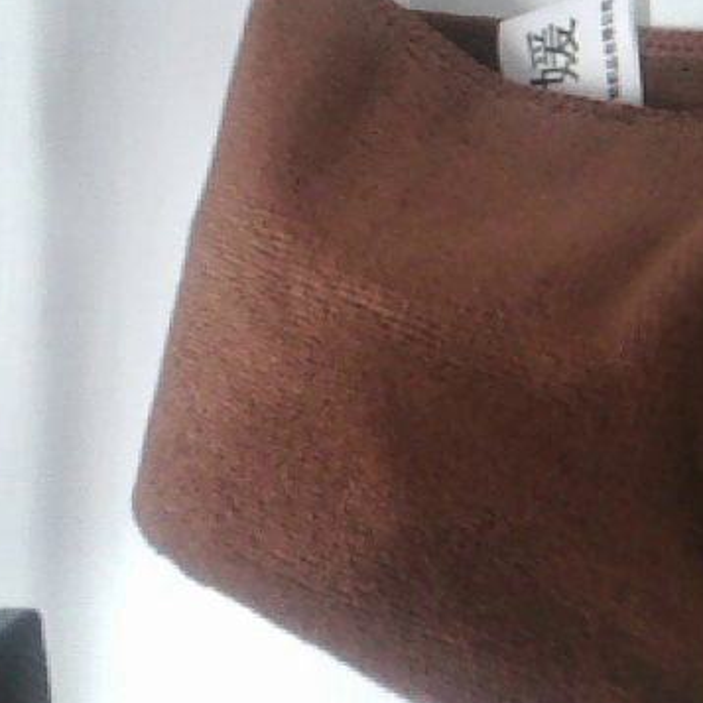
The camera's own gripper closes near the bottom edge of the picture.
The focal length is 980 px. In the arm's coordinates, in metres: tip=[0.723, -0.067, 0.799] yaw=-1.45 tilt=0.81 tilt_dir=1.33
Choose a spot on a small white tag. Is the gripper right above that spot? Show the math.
Small white tag: pixel (572, 46)
Spot straight below the gripper: (624, 582)
Gap right in the picture ≈ -0.012 m
Gap up in the picture ≈ 0.087 m
Picture right, in the arm's axes = (cos(yaw), sin(yaw)) = (cos(-1.45), sin(-1.45)) = (0.121, -0.993)
Picture up, in the arm's axes = (-sin(yaw), cos(yaw)) = (0.993, 0.121)
Move = gap right * picture right + gap up * picture up = -0.012 * (0.121, -0.993) + 0.087 * (0.993, 0.121) = (0.085, 0.022) m
Goal = tip + move = (0.723, -0.067) + (0.085, 0.022) = (0.808, -0.045) m
Length of the move = sqrt(0.085^2 + 0.022^2) = 0.088 m
Lined up (within 0.02 m)? 0.088 >= 0.02, so no
